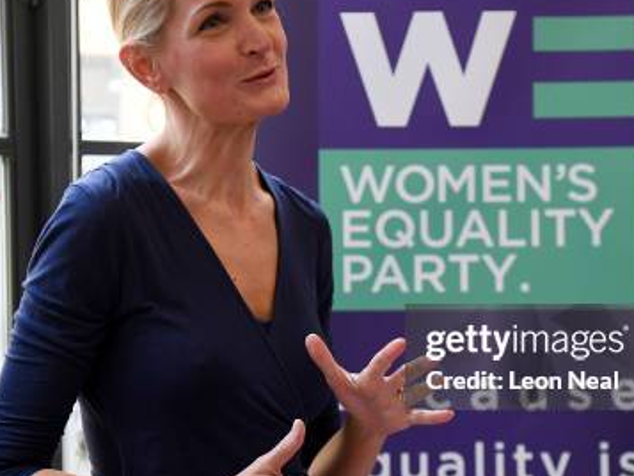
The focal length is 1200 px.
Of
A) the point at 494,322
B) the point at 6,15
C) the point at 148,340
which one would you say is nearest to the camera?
the point at 148,340

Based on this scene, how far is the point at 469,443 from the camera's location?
2.54m

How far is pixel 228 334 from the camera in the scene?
1.30 meters

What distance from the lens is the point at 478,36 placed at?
99.2 inches

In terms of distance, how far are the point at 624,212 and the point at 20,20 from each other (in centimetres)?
159

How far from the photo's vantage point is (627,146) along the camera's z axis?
8.34 ft

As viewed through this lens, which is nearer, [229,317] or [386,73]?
[229,317]

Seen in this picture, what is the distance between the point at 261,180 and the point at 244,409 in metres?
0.35

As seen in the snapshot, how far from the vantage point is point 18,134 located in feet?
10.2

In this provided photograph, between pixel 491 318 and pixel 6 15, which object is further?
pixel 6 15

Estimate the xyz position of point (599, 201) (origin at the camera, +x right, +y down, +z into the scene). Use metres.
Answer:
(0.60, -0.08, 2.54)

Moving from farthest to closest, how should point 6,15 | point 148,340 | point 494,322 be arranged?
1. point 6,15
2. point 494,322
3. point 148,340

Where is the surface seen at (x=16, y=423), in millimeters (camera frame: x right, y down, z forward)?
(-308, 191, 1233)

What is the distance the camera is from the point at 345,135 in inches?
100

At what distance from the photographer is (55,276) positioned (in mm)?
1238

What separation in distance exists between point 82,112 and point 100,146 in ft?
0.36

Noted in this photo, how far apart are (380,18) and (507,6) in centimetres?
27

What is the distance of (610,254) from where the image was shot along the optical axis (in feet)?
8.32

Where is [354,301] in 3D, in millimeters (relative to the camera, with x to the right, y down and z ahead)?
(79, 133, 2540)

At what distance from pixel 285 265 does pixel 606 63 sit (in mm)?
1345

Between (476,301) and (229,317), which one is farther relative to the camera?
(476,301)

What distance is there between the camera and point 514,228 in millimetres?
2533

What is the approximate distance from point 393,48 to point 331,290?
3.44 feet
